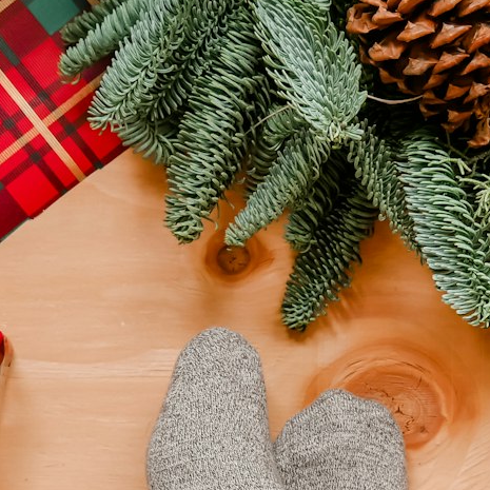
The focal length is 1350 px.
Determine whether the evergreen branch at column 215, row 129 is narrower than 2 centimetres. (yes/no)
no

